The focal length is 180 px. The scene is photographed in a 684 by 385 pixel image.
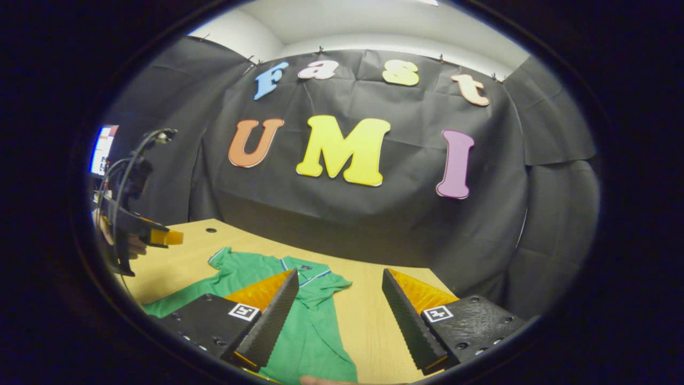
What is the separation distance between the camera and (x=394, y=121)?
63.6 centimetres

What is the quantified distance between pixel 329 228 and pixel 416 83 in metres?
0.91

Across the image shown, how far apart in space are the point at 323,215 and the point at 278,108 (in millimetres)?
682

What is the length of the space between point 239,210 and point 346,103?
30.15 inches

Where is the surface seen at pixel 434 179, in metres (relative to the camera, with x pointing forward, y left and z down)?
(0.566, -0.333, -0.072)

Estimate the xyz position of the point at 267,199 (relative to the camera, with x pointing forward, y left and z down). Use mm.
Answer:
(684, 324, 12)

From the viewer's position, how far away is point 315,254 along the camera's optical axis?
26.65 inches

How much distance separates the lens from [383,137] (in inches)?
25.01

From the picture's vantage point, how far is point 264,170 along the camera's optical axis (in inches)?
27.76

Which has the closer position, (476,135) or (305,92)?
(476,135)

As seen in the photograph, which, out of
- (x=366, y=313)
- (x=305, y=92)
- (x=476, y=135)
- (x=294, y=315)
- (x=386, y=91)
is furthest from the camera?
(x=305, y=92)

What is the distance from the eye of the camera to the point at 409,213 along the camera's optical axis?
59.8 centimetres

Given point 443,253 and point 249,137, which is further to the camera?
point 249,137

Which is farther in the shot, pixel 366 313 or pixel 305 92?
pixel 305 92

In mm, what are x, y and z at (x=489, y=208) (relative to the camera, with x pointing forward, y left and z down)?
(511, -599, 51)

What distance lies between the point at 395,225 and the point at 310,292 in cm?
40.1

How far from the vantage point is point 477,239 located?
528mm

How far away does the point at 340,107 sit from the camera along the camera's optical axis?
68.4 centimetres

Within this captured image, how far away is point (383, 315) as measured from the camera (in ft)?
1.06

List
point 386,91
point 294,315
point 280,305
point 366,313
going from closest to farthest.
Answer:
point 280,305 < point 294,315 < point 366,313 < point 386,91

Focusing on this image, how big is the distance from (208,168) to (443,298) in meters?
1.07

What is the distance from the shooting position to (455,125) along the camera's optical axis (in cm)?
56.3

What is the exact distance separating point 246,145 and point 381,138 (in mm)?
658
